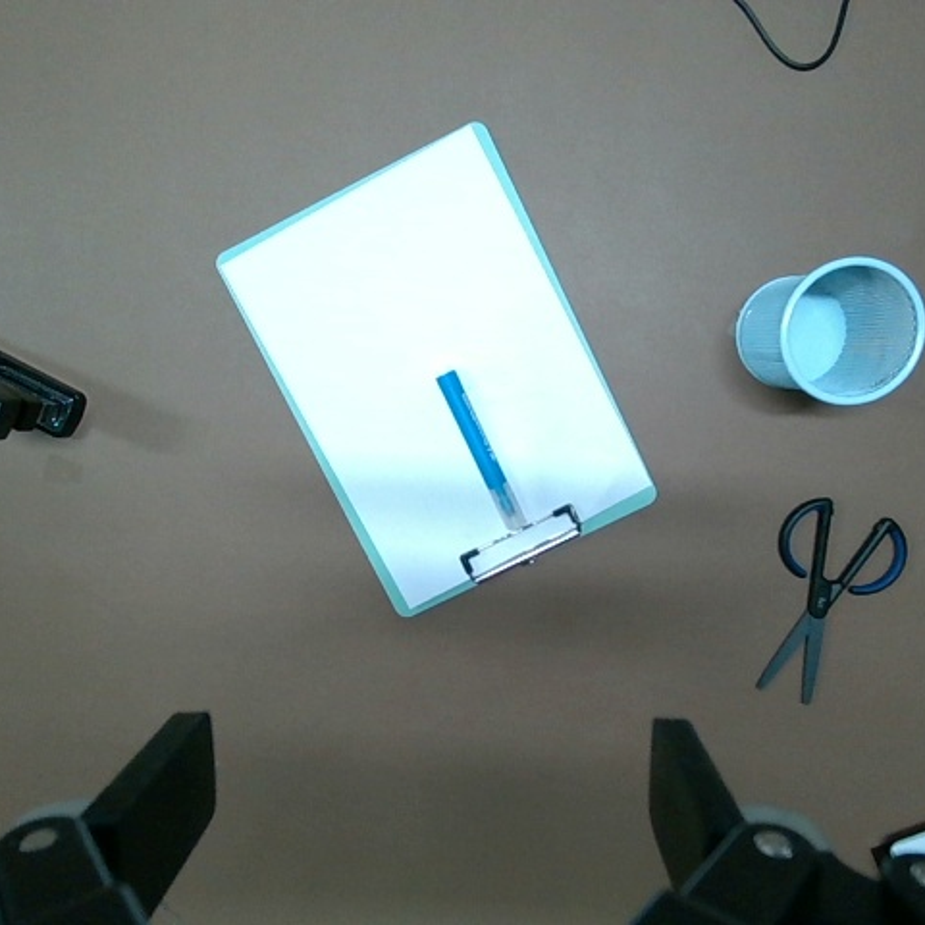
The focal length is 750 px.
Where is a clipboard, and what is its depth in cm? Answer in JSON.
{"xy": [413, 278], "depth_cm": 55.1}
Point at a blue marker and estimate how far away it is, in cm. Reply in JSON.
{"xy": [451, 386], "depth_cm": 55.1}
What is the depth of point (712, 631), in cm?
58.2
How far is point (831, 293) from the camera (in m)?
0.518
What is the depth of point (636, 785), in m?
0.602
